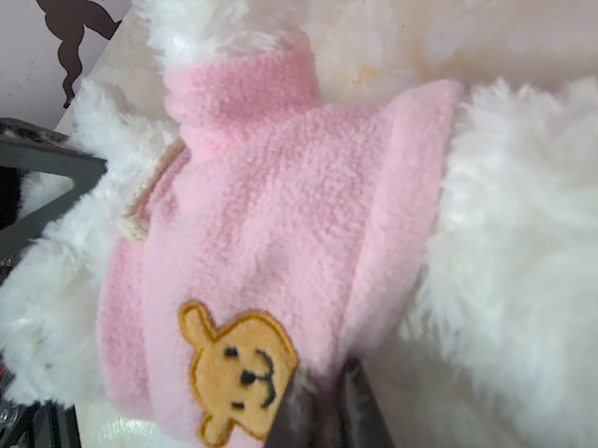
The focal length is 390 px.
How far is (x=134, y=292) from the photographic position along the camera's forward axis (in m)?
0.137

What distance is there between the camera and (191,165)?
0.427ft

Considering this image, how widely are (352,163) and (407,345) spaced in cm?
4.1

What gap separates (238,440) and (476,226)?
0.255ft

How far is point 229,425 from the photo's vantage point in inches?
4.37

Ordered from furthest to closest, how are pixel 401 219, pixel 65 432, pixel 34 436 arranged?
pixel 34 436
pixel 65 432
pixel 401 219

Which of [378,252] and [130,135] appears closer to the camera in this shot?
[378,252]

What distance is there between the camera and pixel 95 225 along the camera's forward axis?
165mm

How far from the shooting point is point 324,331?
3.83 inches

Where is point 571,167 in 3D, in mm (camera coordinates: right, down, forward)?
(49, -10, 66)

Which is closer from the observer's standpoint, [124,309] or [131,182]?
[124,309]

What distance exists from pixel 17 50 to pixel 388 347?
0.654 meters

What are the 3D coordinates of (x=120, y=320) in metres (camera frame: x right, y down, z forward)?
(-0.057, 0.028, 0.136)

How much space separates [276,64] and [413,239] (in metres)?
0.062

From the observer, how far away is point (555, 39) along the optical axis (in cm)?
15.1

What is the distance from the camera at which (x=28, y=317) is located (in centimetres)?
16.6

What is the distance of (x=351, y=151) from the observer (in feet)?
0.324

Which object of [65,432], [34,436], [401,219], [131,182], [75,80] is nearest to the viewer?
[401,219]

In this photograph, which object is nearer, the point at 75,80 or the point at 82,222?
the point at 82,222

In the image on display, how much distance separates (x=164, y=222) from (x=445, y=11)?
0.170 metres

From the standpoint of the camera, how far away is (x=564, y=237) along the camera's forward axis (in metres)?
0.068

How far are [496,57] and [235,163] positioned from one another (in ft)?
0.441

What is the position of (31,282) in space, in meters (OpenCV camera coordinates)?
(-0.105, 0.020, 0.168)
